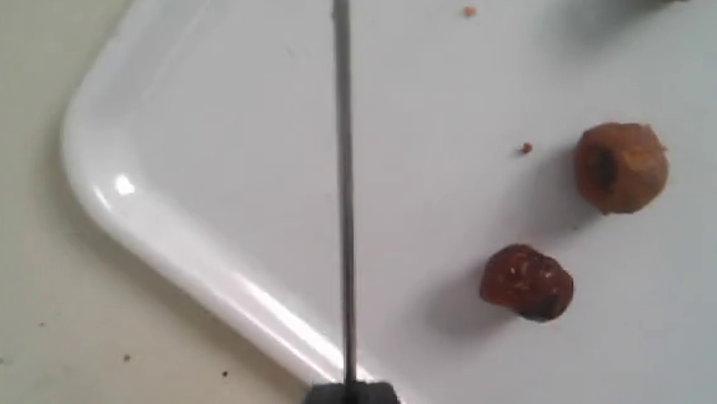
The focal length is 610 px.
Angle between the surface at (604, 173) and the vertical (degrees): 33
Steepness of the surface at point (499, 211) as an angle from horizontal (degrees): 1
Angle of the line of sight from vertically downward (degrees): 8
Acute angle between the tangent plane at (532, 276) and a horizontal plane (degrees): 37
